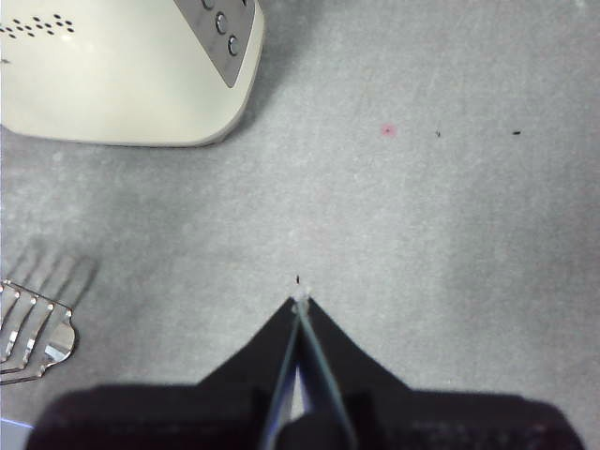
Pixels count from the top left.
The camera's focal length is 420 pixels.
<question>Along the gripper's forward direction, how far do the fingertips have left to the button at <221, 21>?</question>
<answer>197 mm</answer>
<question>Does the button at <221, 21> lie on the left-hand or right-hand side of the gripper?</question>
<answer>left</answer>
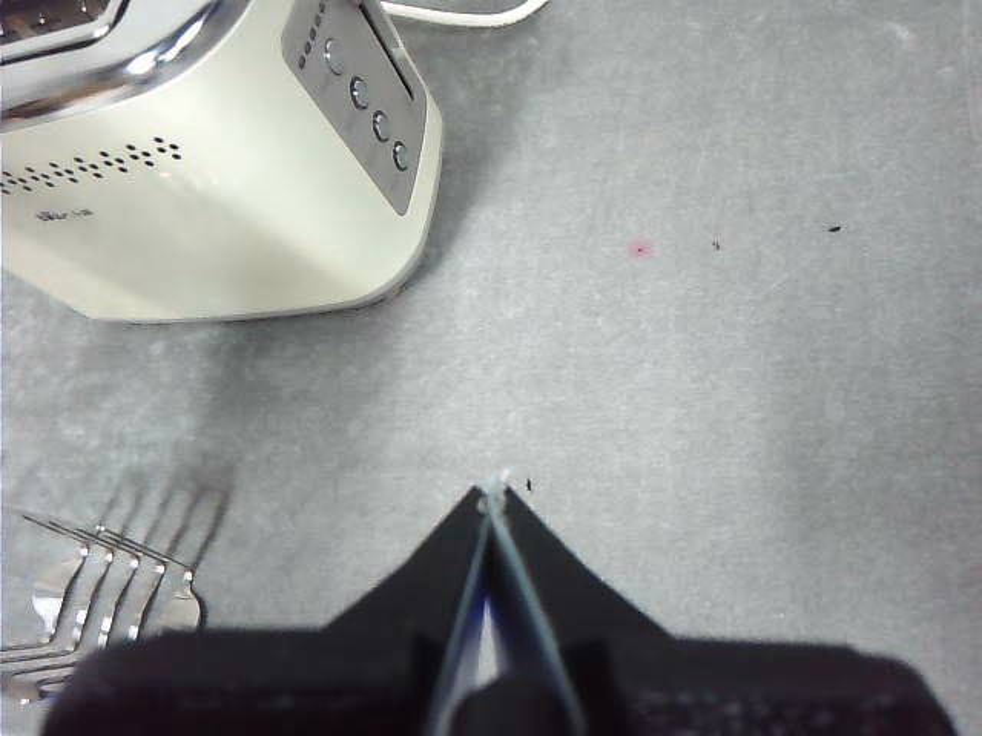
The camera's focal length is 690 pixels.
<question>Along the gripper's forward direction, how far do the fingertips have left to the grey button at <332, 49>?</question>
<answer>199 mm</answer>
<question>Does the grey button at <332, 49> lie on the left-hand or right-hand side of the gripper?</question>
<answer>left</answer>
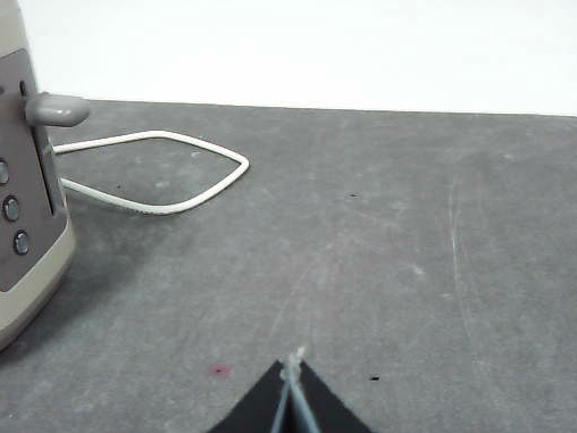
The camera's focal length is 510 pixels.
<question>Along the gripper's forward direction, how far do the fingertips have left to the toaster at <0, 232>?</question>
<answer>138 mm</answer>
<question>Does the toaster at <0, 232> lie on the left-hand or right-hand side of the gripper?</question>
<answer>left</answer>
